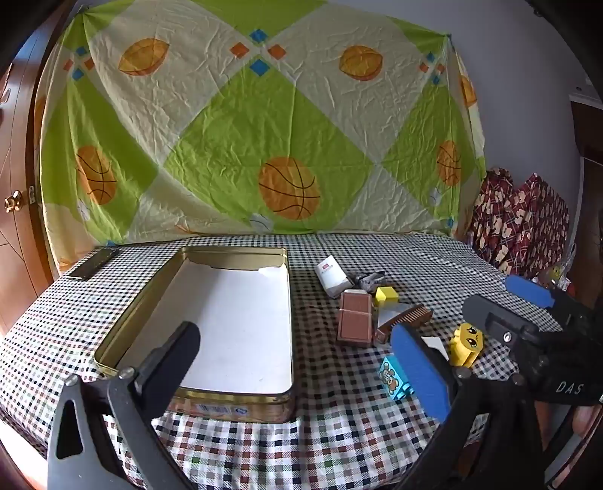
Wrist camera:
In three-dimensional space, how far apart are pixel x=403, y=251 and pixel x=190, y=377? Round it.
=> approx. 55 centimetres
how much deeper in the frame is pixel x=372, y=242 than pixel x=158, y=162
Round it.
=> approx. 15 centimetres
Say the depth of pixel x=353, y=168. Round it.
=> approx. 55 centimetres
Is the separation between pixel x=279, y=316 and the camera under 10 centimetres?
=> nope
